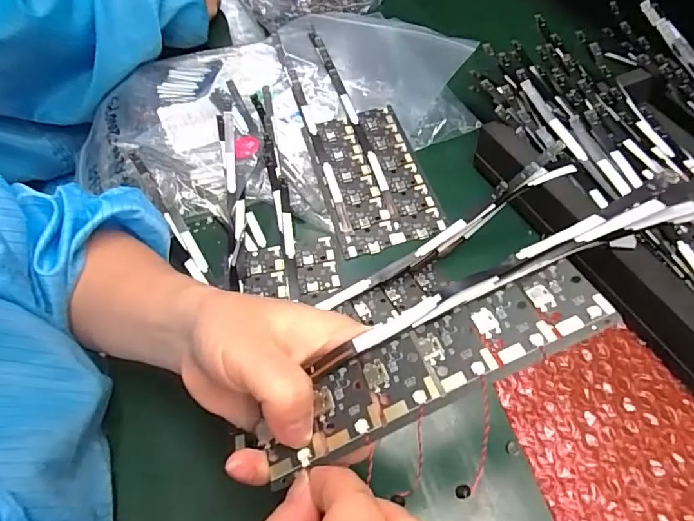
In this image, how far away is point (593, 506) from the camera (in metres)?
0.224

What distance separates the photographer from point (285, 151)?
0.384 meters

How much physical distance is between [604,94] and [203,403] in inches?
13.69

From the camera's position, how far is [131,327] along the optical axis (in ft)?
0.779

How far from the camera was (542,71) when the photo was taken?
35.7 cm

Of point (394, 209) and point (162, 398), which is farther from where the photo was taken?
point (394, 209)

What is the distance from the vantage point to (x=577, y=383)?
10.15 inches

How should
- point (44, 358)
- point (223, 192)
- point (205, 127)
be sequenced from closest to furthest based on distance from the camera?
1. point (44, 358)
2. point (223, 192)
3. point (205, 127)

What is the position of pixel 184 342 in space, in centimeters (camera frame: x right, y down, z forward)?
(-6.9, 3.4, 20.5)

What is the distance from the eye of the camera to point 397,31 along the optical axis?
1.572ft

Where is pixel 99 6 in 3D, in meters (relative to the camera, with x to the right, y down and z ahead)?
(-0.225, -0.234, 0.427)

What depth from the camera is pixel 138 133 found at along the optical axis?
1.326 feet

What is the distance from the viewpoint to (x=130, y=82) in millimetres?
455

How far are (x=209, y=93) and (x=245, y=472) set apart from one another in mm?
371

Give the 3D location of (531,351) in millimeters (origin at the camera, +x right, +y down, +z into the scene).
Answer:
(63, 31, 162)

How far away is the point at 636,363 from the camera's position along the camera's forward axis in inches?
10.25

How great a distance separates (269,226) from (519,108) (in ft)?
0.679

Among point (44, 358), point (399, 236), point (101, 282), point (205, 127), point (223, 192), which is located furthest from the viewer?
point (205, 127)

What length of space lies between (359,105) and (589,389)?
277 mm

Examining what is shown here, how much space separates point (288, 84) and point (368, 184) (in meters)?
0.142

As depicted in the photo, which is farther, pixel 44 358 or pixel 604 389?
pixel 604 389

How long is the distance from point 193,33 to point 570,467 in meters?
0.519
